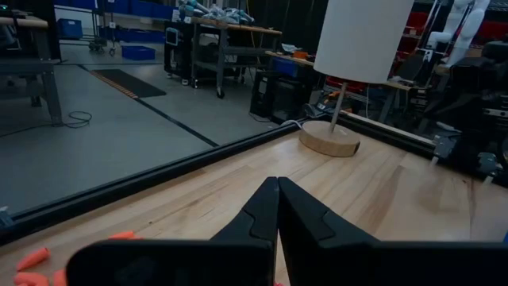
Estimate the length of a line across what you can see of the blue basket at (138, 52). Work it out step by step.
Physical size ≈ 56.6 cm
Edge pixels: (122, 53), (154, 53)
Size in the image = 154 − 122 = 32 px
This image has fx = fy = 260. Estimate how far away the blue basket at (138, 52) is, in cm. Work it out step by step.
Distance = focal length × physical size ÷ size in the image = 260 × 56.6 ÷ 32 = 459.9 cm
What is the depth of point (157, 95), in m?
3.414
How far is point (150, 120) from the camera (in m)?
2.670
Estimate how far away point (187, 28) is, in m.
3.758
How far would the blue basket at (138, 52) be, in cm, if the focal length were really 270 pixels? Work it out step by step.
Distance = focal length × physical size ÷ size in the image = 270 × 56.6 ÷ 32 = 477.6 cm
